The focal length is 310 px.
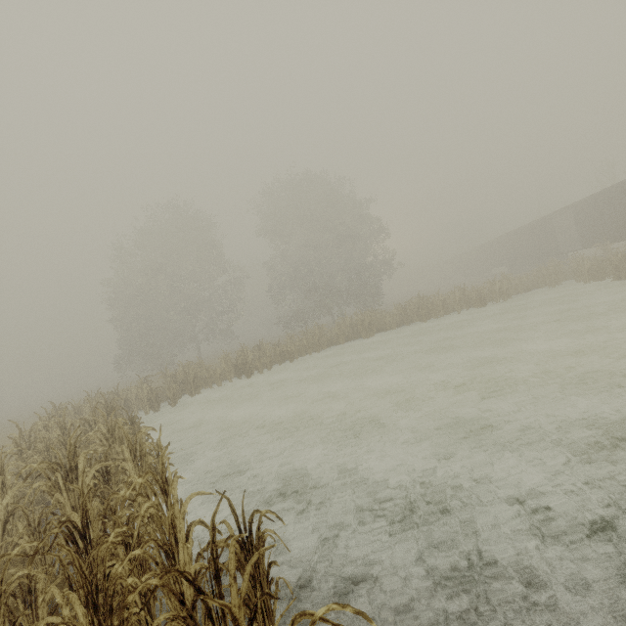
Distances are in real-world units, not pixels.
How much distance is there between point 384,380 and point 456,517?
7990 millimetres

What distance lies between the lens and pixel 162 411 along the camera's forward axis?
52.9ft

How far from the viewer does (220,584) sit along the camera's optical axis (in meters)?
2.14

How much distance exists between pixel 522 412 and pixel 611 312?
33.9 ft

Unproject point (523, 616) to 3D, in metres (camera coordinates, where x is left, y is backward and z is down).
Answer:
(-1.81, -2.69, 2.61)

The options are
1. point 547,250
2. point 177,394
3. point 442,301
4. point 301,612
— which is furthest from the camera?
point 547,250

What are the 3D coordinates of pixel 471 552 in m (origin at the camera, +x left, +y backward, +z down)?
(-1.75, -3.45, 2.64)

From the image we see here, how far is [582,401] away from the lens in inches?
246

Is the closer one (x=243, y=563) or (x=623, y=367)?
(x=243, y=563)

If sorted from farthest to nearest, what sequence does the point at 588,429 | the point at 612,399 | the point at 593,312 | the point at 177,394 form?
the point at 177,394, the point at 593,312, the point at 612,399, the point at 588,429

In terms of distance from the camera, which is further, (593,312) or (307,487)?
(593,312)

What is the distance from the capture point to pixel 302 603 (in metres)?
3.32

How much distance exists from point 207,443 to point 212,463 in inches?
69.1

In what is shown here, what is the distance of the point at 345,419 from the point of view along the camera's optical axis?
866 centimetres

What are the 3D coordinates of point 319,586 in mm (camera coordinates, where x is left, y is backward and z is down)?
(-71, -3486, 3045)

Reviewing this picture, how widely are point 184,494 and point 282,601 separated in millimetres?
3901

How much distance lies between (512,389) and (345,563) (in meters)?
6.23

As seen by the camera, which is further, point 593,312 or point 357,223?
point 357,223

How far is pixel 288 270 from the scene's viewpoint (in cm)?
3441

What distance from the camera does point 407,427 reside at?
23.3ft
